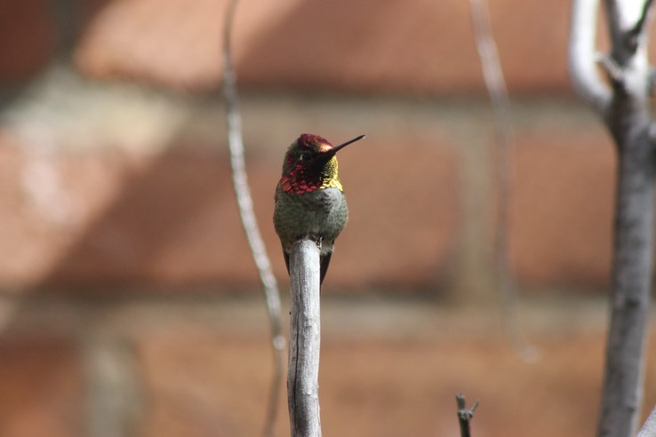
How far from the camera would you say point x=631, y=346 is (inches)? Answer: 27.7 inches
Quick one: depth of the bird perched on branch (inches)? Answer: 25.1 inches
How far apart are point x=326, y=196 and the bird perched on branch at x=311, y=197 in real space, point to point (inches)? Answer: 0.3 inches
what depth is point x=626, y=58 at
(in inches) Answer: 29.7 inches
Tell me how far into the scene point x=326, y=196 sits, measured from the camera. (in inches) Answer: 25.0 inches
